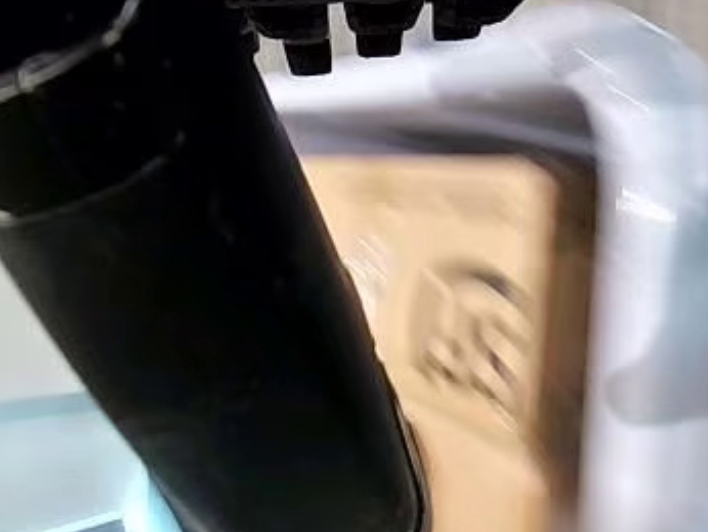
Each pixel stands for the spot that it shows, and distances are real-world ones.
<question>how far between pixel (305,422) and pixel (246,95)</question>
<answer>approx. 3.6 centimetres</answer>
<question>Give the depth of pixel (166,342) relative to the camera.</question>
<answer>approx. 6.1 centimetres</answer>
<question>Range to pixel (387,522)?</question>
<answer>approx. 8.2 centimetres</answer>
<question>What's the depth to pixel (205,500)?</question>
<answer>approx. 7.4 centimetres</answer>
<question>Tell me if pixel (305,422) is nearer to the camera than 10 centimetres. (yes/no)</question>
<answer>yes</answer>
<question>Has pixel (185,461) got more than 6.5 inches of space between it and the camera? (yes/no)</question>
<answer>no</answer>
